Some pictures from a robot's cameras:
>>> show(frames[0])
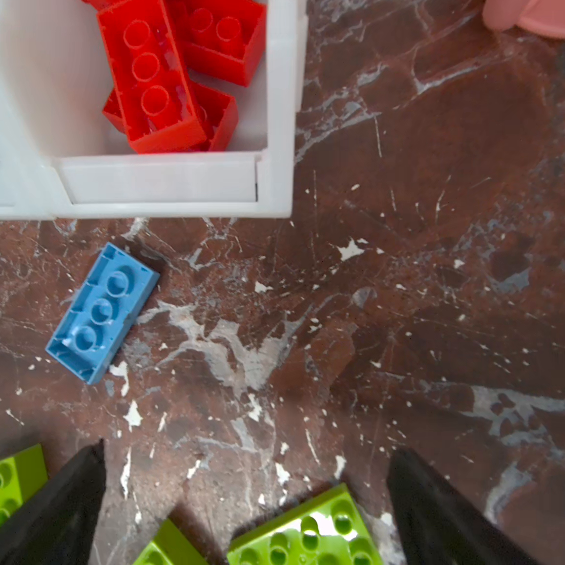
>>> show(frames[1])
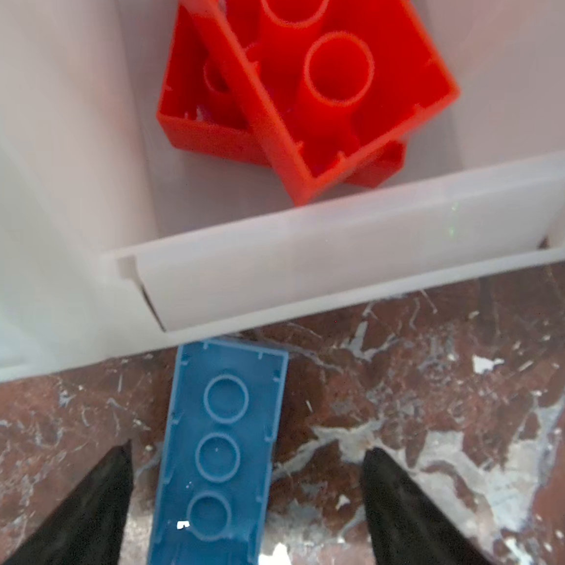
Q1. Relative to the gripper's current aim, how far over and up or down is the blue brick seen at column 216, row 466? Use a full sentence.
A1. Aligning the claw with the blue brick seen at column 216, row 466 in the gripper's frame takes 0.7 centimetres left and 0.3 centimetres down.

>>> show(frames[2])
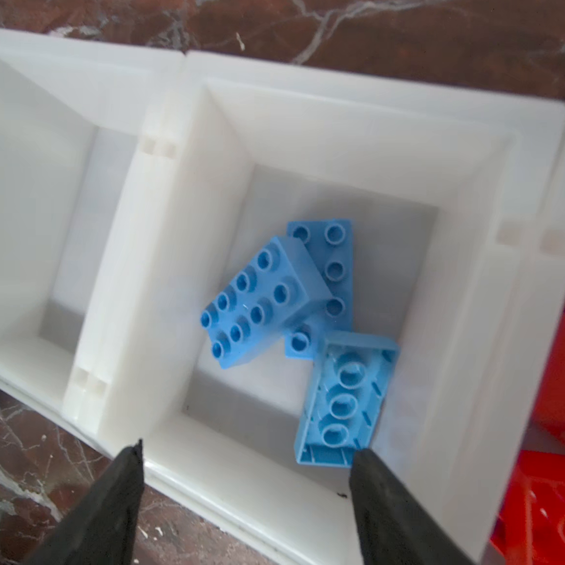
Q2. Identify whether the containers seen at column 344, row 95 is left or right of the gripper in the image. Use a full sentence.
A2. To grasp the containers seen at column 344, row 95, the jaws have to slide right.

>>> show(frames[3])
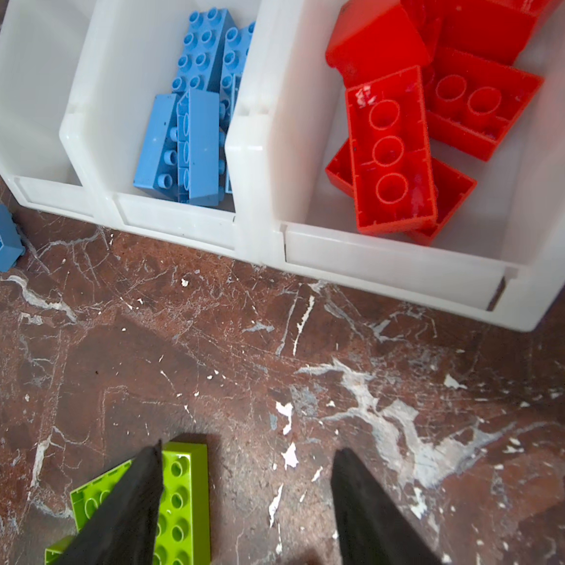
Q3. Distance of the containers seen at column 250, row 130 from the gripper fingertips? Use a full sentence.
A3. The containers seen at column 250, row 130 are located 11.8 centimetres from the end effector's fingertips.

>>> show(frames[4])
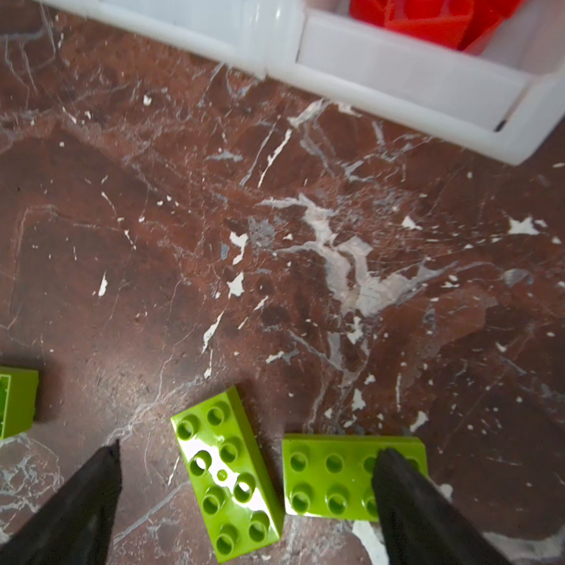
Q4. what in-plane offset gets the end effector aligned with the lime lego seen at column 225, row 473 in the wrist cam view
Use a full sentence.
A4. Relative to where the gripper currently aims, the lime lego seen at column 225, row 473 lies 0.6 centimetres left and 6.0 centimetres down.

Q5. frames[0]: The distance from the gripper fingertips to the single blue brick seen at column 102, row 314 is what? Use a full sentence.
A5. Distance from the claw tips to the single blue brick seen at column 102, row 314 is estimated at 11.9 centimetres.

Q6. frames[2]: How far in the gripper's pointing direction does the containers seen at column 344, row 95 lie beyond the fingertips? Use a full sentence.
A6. Moving straight along its axis, the tool tip reaches the level of the containers seen at column 344, row 95 after 5.6 centimetres.

